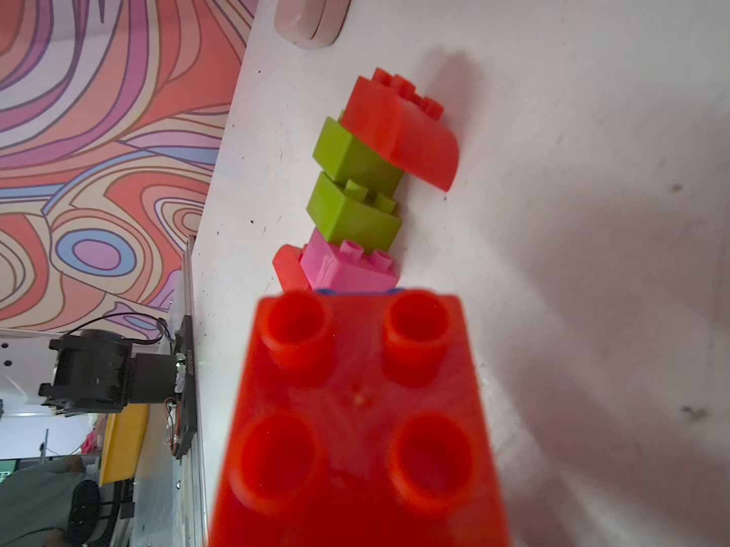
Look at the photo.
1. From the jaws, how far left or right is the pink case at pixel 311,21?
left: 4 centimetres
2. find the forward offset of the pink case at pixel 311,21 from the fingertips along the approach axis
around 23 centimetres
